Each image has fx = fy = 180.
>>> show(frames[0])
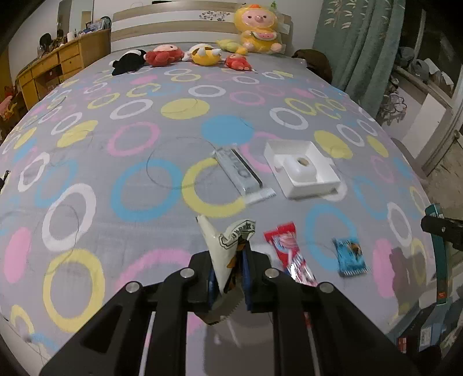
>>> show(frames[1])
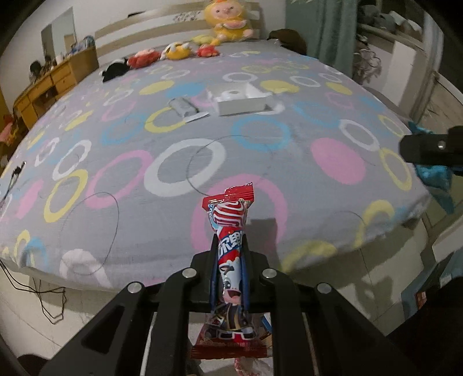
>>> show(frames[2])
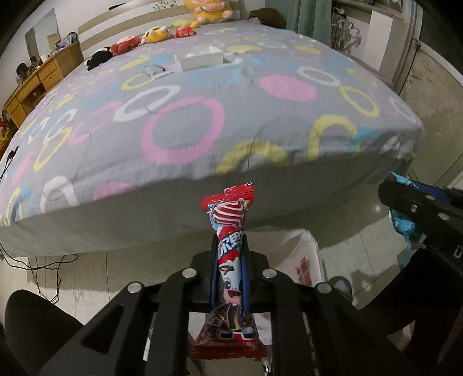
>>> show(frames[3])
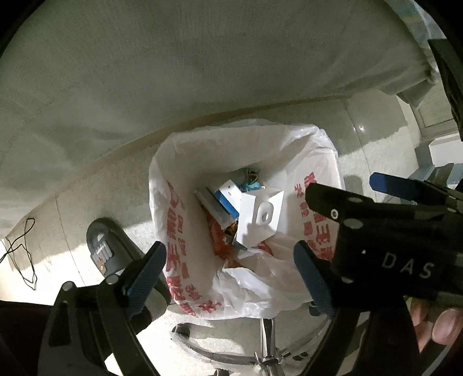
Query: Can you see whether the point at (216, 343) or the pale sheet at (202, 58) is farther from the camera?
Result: The point at (216, 343).
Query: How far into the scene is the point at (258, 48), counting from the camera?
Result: 10.3 cm.
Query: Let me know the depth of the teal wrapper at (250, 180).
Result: 36.4 cm.
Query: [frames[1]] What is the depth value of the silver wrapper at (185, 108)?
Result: 30.1 cm.
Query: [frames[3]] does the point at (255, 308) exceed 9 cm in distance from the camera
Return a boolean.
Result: True
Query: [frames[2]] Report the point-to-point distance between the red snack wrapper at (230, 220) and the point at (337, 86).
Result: 35.5 cm.
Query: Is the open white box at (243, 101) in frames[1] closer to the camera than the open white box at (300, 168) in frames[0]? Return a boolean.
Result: False
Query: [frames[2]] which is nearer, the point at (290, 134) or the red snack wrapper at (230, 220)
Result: The red snack wrapper at (230, 220).
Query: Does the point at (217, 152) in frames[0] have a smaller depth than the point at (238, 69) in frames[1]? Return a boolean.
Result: True
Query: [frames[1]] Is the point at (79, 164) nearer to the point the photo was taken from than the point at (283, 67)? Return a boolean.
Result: True
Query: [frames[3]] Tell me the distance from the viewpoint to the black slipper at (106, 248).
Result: 31.4 cm.
